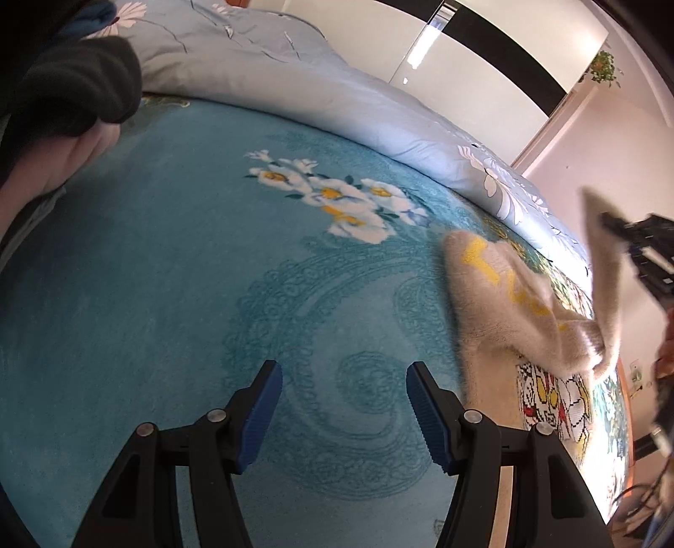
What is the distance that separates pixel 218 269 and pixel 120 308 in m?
0.074

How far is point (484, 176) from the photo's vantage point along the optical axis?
15.95 inches

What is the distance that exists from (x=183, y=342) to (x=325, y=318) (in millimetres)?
93

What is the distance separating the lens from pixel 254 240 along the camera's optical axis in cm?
18.9

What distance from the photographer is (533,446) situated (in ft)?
0.179

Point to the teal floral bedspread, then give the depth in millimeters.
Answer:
[169,274], 145 millimeters

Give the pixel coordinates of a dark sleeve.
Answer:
(72, 84)

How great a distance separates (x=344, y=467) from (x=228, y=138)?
1.165 feet

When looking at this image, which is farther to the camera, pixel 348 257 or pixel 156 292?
pixel 348 257

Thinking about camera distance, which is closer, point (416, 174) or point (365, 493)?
point (365, 493)

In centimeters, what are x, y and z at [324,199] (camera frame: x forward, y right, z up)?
(25.3, -1.8, 10.0)

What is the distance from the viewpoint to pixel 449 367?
0.190 metres

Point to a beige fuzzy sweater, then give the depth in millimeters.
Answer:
[501,304], 210 millimeters

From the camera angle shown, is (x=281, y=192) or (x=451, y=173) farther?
(x=451, y=173)

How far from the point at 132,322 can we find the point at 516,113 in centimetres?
197.1

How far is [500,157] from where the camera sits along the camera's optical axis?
1.337m

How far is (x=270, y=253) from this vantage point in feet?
0.615

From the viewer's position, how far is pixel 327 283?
192 millimetres

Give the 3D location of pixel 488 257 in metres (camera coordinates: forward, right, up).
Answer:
(0.235, 0.151, 0.041)

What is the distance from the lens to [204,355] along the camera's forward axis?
0.129m
